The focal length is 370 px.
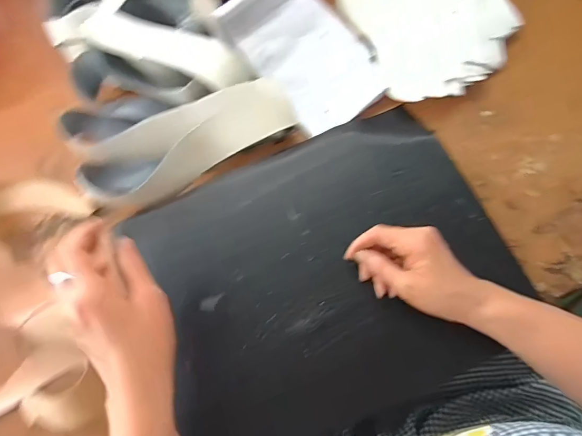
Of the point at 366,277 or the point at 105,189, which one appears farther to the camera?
the point at 105,189

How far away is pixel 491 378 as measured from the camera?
452 millimetres

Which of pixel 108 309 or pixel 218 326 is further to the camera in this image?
pixel 218 326

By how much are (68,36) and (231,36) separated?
0.231 metres

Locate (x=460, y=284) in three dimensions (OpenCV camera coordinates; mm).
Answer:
(163, 64, 354)

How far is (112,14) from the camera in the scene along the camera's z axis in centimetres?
47.4

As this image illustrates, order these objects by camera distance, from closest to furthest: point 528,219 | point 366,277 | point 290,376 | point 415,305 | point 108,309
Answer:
point 108,309 < point 415,305 < point 366,277 < point 528,219 < point 290,376

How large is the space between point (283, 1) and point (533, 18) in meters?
0.399

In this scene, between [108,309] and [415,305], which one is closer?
[108,309]

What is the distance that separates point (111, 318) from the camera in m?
0.278

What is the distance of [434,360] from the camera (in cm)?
48.8

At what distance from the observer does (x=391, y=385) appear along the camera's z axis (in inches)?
19.70

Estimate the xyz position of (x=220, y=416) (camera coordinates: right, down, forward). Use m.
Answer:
(-0.088, 0.246, 0.456)

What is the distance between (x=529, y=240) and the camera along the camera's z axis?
1.426ft

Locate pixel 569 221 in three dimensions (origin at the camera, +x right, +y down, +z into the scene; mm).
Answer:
(331, 5, 438)

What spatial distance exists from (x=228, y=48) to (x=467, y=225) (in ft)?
1.228

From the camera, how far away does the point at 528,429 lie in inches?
10.34

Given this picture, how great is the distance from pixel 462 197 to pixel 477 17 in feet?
0.933

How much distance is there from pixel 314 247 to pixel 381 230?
0.087 metres

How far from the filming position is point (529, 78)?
23.11 inches

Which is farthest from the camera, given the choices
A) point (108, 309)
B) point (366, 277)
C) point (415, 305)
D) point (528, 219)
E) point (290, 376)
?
point (290, 376)

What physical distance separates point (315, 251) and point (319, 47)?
11.71 inches

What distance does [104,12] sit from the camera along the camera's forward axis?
1.558 feet
